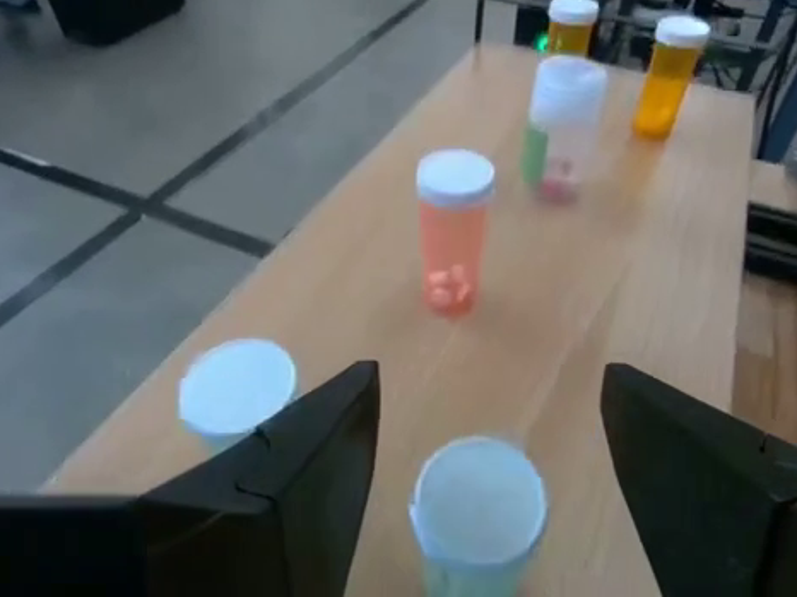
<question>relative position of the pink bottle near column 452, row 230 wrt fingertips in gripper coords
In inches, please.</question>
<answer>0.4 in left, 0.4 in up and 3.8 in forward in the gripper frame.</answer>
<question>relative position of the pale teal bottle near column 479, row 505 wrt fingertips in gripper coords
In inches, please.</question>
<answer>0.2 in left, 0.7 in down and 0.4 in back in the gripper frame.</answer>
